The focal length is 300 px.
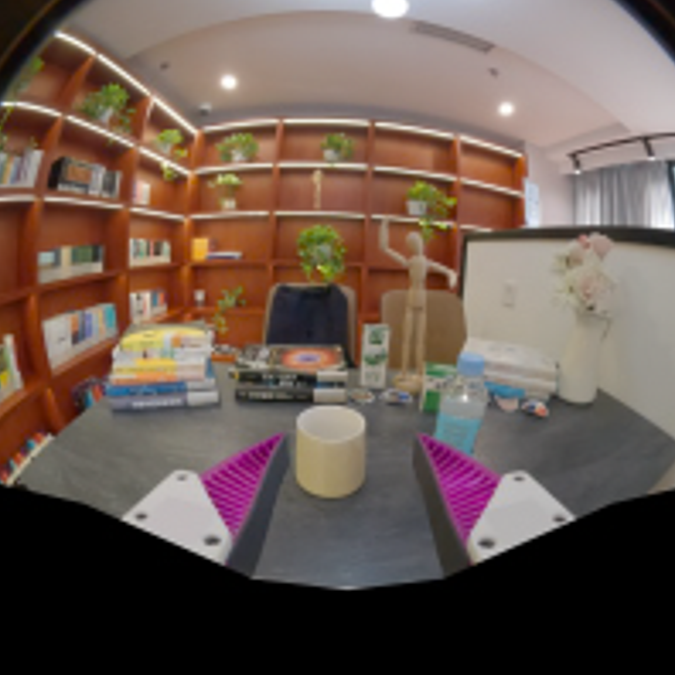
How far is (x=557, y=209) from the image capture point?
218.3 cm

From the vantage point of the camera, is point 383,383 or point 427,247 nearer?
point 383,383

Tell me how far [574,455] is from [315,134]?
2.842 metres

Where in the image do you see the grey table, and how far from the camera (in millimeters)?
[342,526], 273 millimeters

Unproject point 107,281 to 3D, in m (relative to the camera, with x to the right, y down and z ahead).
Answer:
(-1.616, -0.357, 1.575)

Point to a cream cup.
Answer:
(332, 451)

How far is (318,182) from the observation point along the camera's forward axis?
2288 mm

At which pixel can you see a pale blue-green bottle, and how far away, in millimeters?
[461, 414], 305 millimeters

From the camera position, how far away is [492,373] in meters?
0.564

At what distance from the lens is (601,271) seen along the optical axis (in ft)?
1.320

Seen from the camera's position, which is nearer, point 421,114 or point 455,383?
point 455,383

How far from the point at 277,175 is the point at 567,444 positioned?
101.75 inches

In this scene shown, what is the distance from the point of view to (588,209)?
75.03 inches

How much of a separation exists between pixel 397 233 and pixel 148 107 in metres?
2.367

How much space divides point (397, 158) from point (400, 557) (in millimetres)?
2819

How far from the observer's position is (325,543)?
24.8 cm

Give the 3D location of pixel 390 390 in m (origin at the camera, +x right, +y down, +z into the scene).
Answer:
(0.109, 0.111, 0.608)

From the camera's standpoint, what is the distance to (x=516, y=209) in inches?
92.20

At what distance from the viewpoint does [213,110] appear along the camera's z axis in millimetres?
1948

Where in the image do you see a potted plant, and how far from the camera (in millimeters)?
(318,257), 2352 millimeters

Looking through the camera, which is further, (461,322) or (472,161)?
(472,161)

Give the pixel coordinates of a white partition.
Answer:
(615, 332)
